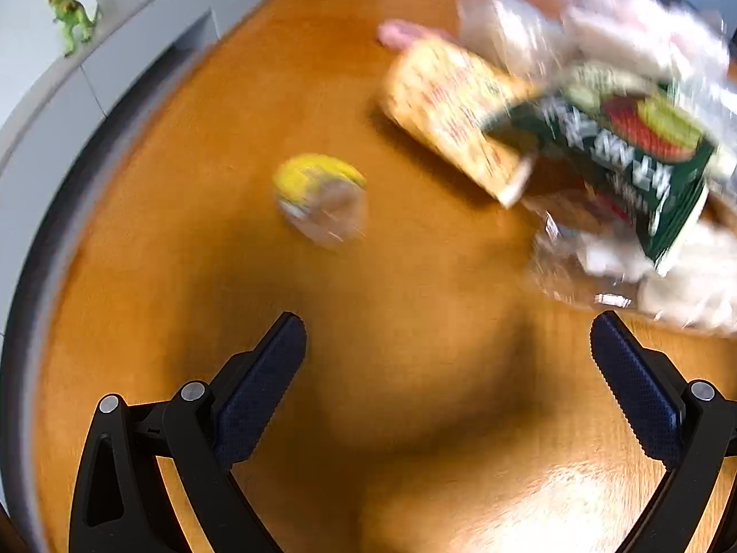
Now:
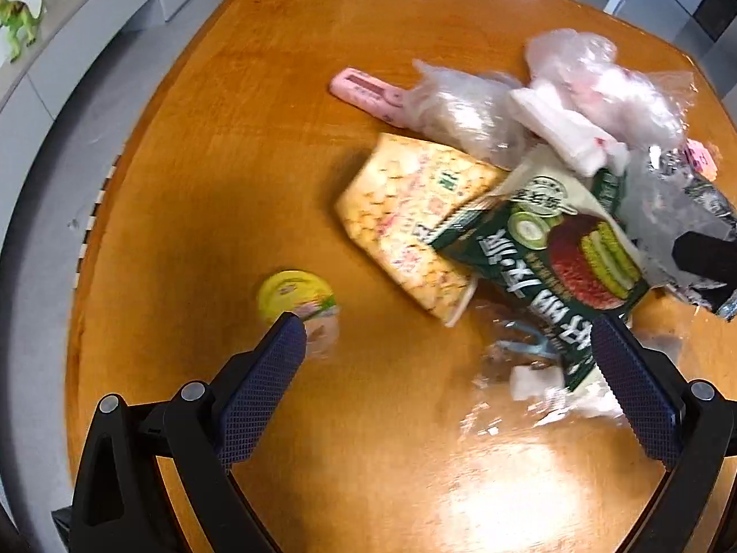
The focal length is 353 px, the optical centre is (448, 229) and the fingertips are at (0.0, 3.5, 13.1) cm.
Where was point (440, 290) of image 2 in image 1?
[490, 168]
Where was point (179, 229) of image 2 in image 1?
[216, 139]
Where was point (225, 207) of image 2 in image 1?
[266, 121]
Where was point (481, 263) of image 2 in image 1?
[536, 130]
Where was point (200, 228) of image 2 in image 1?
[238, 137]
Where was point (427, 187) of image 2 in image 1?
[472, 85]
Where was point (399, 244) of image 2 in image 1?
[446, 115]
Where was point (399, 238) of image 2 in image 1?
[446, 110]
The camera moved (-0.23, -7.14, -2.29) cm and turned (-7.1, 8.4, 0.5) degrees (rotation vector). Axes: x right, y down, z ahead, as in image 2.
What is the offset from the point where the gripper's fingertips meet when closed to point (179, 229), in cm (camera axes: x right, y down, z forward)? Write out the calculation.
Same point in image 1: (216, 139)
Lens distortion: too large to triangulate
Depth ≈ 16.4 cm
Right of the camera ≈ -16.0 cm
Down from the camera ≈ 0.0 cm
From the fingertips = (right, down, depth) − fingertips = (-16.0, 0.0, 16.4) − (0.0, 3.5, 13.1) = (-16.0, -3.5, 3.3) cm
Between the fingers? no
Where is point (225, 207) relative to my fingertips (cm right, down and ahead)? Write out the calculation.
Same point in image 1: (266, 121)
Lens distortion: too large to triangulate
Depth ≈ 17.9 cm
Right of the camera ≈ -13.3 cm
Down from the camera ≈ -1.3 cm
From the fingertips = (right, down, depth) − fingertips = (-13.3, -1.3, 17.9) − (0.0, 3.5, 13.1) = (-13.3, -4.8, 4.8) cm
Between the fingers? no
